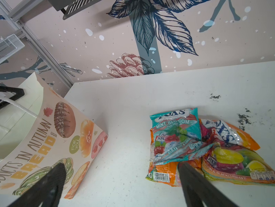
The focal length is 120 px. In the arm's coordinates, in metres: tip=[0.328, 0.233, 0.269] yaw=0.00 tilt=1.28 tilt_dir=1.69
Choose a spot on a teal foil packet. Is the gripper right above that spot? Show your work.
Teal foil packet: at (175, 125)
Spot straight below the gripper: (165, 204)
Offset right in the picture ≈ 0.072 m
Offset up in the picture ≈ 0.139 m
Picture right, in the arm's axes = (cos(yaw), sin(yaw)) = (cos(0.00), sin(0.00)) = (1.000, 0.000)
Picture up, in the arm's axes = (-sin(yaw), cos(yaw)) = (0.000, 1.000)
Move = offset right × picture right + offset up × picture up = 0.072 × (1.000, 0.000) + 0.139 × (0.000, 1.000) = (0.072, 0.139) m
New position = tip + move = (0.328, 0.233) + (0.072, 0.139) = (0.400, 0.372) m
Length of the move = √(0.072² + 0.139²) = 0.157 m
Lined up (within 0.02 m)? 0.157 ≥ 0.02, so no
